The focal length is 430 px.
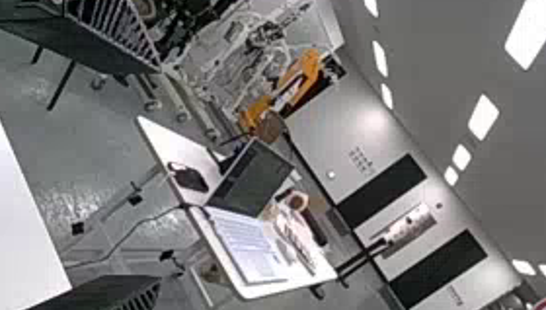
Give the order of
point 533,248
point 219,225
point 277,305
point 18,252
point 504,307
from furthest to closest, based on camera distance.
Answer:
point 504,307
point 533,248
point 277,305
point 219,225
point 18,252

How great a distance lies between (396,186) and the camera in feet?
28.348

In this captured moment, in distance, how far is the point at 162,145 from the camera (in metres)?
1.225

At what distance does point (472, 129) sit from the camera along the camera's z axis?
5.462 meters

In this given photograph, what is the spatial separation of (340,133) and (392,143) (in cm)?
109.8

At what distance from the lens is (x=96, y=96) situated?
292.2 cm

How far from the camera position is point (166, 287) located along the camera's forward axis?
212.7 centimetres

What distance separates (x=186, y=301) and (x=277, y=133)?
2.923m

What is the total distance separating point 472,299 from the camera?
8.403 m

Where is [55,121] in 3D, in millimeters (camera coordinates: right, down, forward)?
(-1125, -170, 2306)

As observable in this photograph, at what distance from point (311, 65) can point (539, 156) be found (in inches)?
132.42

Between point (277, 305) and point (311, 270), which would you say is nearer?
point (311, 270)

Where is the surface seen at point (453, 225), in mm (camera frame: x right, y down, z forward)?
(3779, 1473, 8521)

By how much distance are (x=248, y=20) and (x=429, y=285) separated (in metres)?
6.625

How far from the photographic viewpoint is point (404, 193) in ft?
28.313

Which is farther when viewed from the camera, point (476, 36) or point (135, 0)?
point (476, 36)

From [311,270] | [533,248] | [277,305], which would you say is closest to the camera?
[311,270]

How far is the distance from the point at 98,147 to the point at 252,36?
2254 millimetres

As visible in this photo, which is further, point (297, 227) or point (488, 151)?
point (488, 151)

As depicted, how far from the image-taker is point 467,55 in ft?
14.120

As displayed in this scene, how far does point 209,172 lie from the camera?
142.2 centimetres

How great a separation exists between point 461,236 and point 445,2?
5.959 meters

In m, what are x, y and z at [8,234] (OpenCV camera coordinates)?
(-0.275, 0.084, 0.462)
